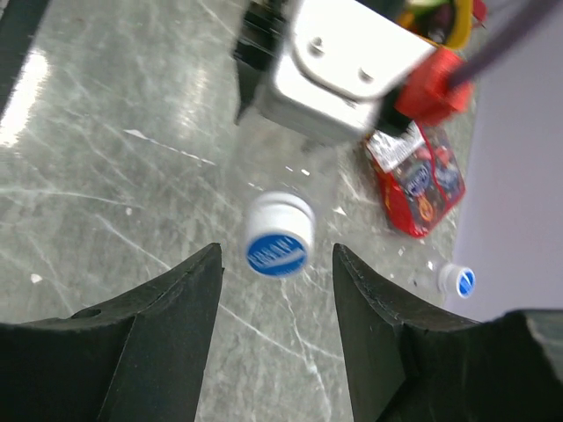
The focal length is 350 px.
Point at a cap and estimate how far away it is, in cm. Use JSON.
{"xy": [280, 219], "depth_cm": 13.5}
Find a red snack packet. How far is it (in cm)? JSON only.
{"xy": [415, 164], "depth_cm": 53.5}
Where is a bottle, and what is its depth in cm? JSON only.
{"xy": [284, 171], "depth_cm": 16.3}
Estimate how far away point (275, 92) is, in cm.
11.7
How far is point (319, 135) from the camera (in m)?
0.14
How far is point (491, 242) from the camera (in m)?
0.63
